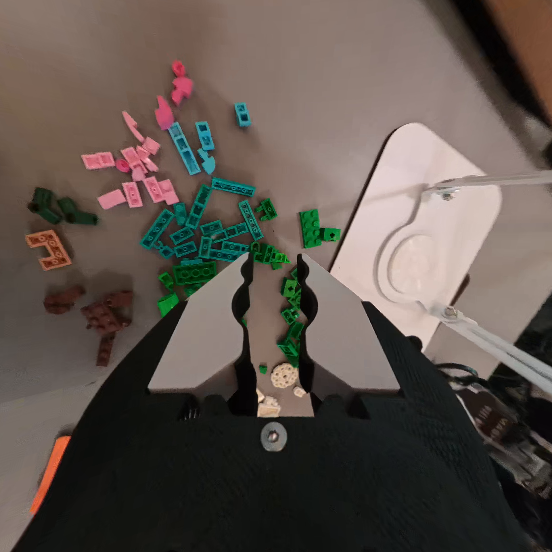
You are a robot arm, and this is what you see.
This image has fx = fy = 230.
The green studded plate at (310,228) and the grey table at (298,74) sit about 0.11m from each other.
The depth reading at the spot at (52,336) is 0.17m.
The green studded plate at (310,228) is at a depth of 0.20m.
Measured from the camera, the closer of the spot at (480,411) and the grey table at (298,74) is the grey table at (298,74).
